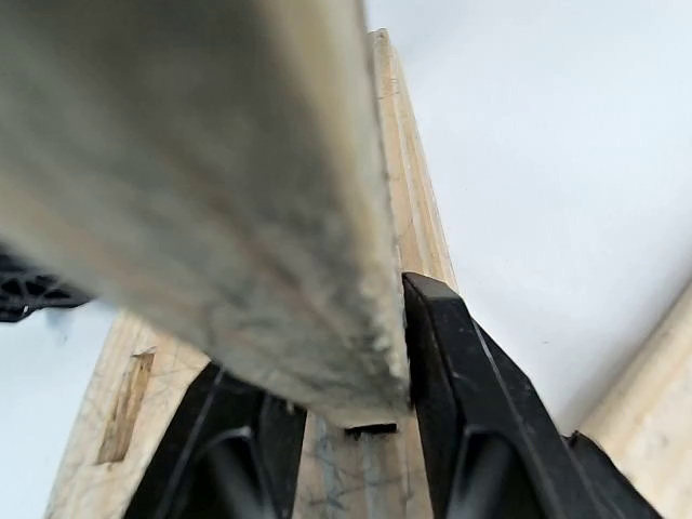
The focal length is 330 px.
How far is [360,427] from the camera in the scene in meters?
0.089

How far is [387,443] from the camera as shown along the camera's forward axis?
0.087 metres

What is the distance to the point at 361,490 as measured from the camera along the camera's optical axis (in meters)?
0.085

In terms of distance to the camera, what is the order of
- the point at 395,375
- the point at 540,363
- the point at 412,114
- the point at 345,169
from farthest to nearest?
1. the point at 412,114
2. the point at 540,363
3. the point at 395,375
4. the point at 345,169

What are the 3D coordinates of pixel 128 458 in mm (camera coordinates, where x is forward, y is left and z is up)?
(112, 77, -64)

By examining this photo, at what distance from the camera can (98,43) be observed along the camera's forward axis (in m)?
0.033

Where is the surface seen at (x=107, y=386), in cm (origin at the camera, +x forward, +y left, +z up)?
(12.9, 9.6, -4.5)

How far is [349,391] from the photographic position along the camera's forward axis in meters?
0.070

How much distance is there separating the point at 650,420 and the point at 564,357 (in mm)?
24

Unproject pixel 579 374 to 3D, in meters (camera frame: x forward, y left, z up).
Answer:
(0.097, -0.067, -0.030)

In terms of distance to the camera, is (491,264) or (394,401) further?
(491,264)

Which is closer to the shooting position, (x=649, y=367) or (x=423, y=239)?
(x=649, y=367)

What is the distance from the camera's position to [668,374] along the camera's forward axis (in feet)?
0.287

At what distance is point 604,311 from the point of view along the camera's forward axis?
0.334 ft

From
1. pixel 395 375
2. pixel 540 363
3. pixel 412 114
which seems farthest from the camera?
pixel 412 114

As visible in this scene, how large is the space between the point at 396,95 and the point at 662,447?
0.619 ft

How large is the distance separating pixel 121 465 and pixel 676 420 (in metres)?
0.167

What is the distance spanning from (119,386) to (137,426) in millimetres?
19

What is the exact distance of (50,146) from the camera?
3.5 cm

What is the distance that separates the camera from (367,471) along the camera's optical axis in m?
0.086

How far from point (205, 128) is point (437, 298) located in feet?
0.172

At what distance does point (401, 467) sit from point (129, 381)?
105mm

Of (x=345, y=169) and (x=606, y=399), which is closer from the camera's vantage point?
(x=345, y=169)
